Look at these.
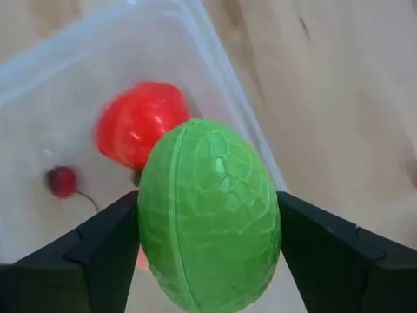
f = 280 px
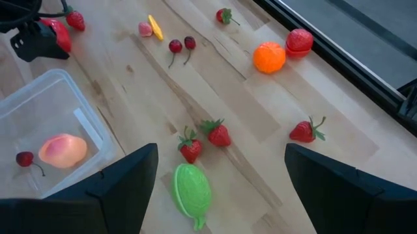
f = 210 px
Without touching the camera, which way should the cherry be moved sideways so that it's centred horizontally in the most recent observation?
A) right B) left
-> A
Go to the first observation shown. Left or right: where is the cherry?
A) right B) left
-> B
